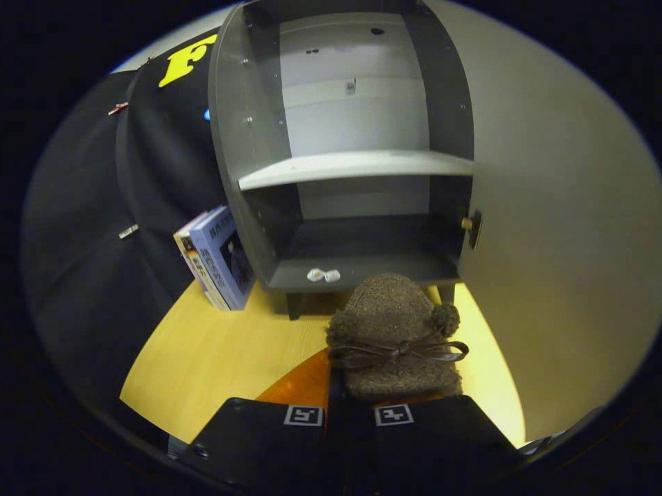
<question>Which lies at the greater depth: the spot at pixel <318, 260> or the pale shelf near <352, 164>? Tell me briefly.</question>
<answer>It's the spot at pixel <318, 260>.</answer>
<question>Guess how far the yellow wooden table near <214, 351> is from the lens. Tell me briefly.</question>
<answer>Its depth is about 39.1 centimetres.</answer>
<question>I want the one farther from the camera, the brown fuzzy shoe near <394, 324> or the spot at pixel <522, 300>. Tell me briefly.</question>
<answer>The spot at pixel <522, 300> is further away.</answer>
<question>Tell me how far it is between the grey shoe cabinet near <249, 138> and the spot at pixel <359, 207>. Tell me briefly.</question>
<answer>Straight line: 36.1 centimetres.</answer>
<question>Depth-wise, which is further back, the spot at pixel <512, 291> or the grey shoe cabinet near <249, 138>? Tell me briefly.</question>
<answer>My answer is the grey shoe cabinet near <249, 138>.</answer>
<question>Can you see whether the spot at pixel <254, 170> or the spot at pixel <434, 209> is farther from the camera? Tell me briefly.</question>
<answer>That would be the spot at pixel <434, 209>.</answer>
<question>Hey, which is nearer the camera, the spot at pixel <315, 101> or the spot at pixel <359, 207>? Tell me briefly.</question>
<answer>The spot at pixel <315, 101> sits closer.</answer>
